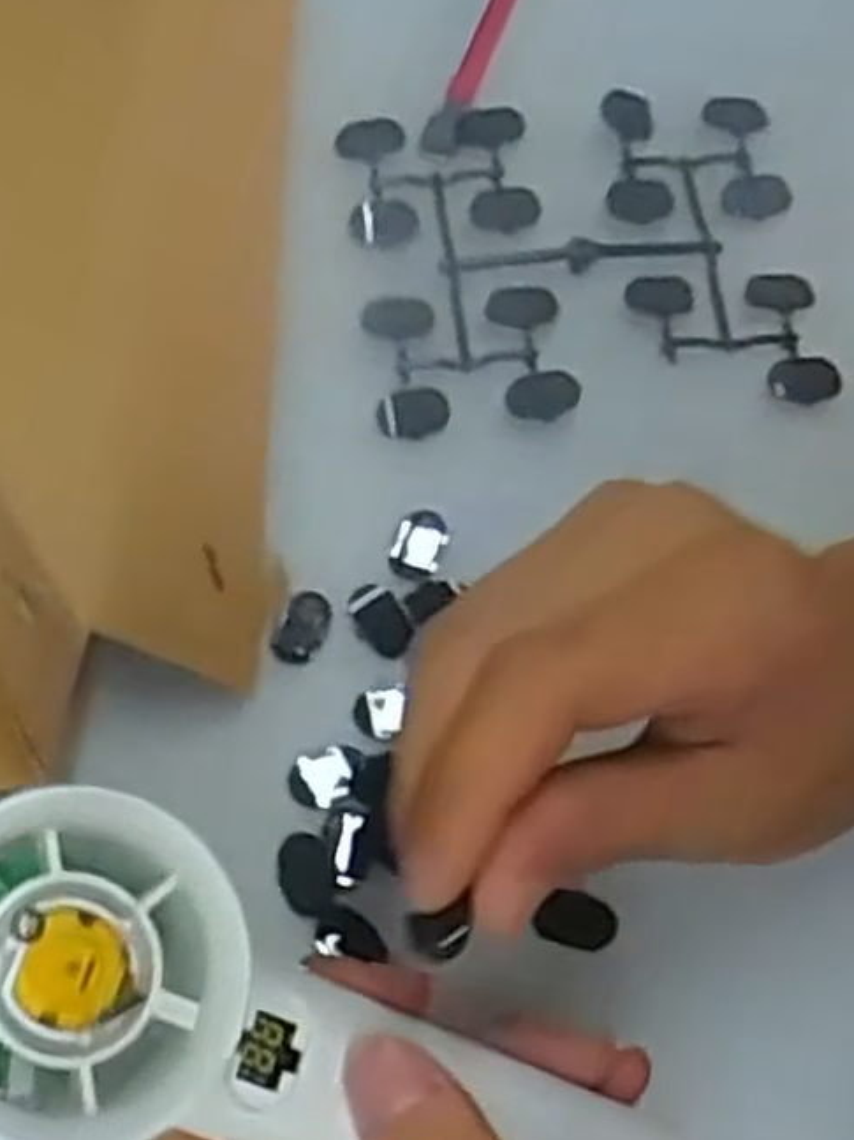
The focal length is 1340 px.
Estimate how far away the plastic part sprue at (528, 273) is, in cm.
37.0
